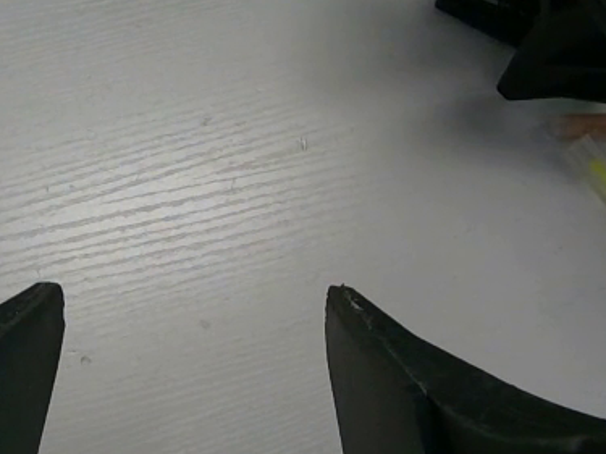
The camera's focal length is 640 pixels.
| depth to the spot at (x=330, y=70) | 32.2 cm |
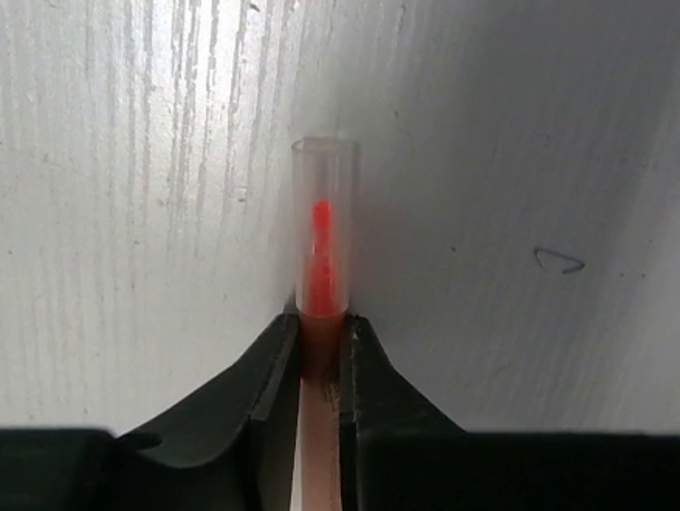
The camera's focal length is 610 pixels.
| depth to the spot at (x=341, y=302) | 14.4 cm |
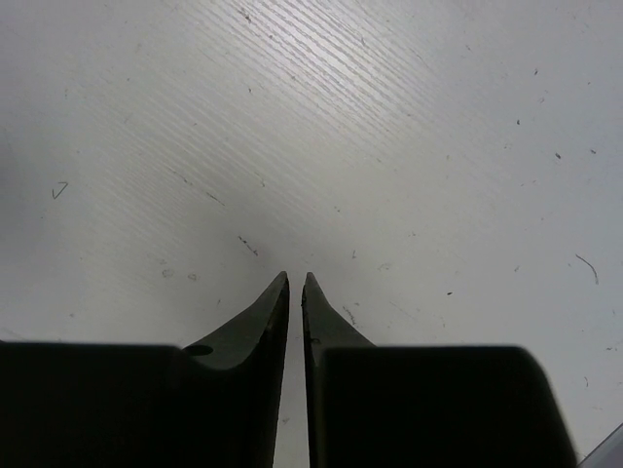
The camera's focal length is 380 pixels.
| depth to the spot at (x=104, y=298) | 23.5 cm |
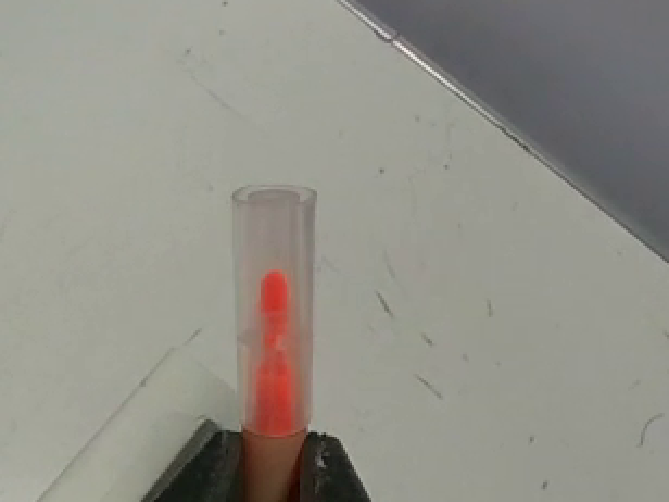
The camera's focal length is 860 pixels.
| depth to the spot at (x=144, y=459) | 17.6 cm |
